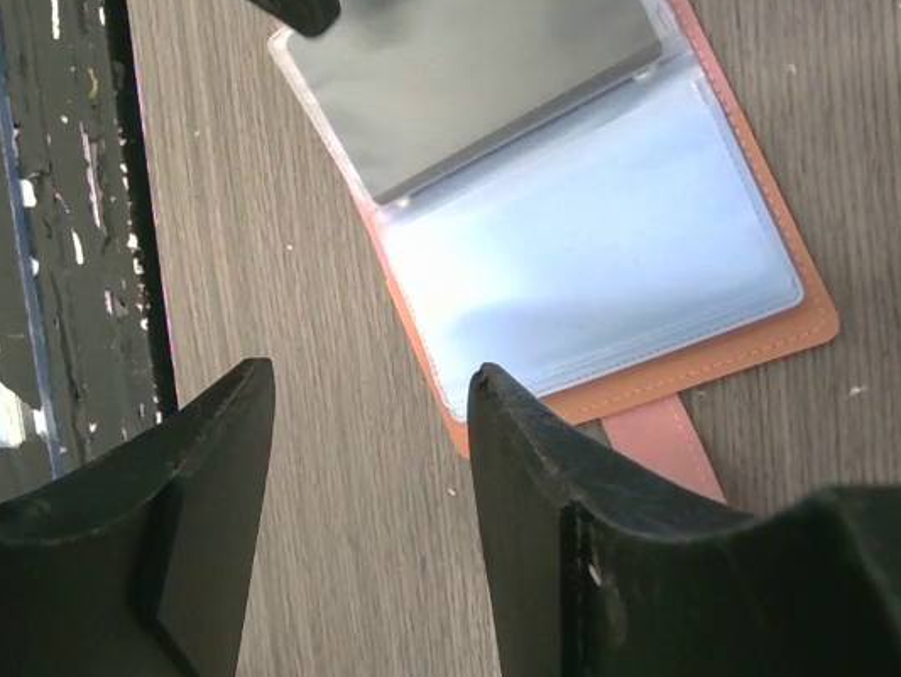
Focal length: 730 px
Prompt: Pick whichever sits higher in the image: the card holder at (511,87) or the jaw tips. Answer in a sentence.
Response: The card holder at (511,87) is higher in the image.

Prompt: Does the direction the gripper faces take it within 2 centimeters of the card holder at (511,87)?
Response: no

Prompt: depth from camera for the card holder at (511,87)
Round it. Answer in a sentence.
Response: It's about 19 centimeters away.

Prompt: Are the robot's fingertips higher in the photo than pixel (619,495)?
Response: Yes.

